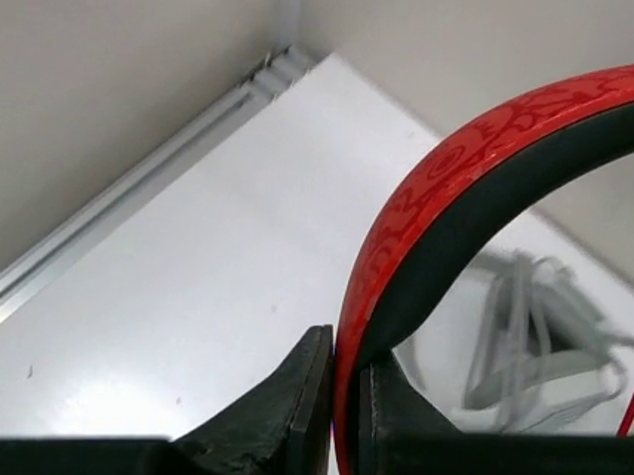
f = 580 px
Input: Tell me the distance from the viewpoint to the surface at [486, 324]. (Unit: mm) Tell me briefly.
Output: The distance between the lens and the surface at [486, 324] is 557 millimetres.
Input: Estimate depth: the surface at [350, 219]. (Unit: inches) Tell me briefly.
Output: Looking through the camera, the surface at [350, 219] is about 23.2 inches away.
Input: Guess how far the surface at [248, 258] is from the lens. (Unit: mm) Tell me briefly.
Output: From where the picture was taken, the surface at [248, 258] is about 553 millimetres away.
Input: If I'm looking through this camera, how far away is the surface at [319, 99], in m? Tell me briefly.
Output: In this image, the depth of the surface at [319, 99] is roughly 0.652 metres.
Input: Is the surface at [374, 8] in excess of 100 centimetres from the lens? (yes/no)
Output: no
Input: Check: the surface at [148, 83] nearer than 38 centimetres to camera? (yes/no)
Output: no
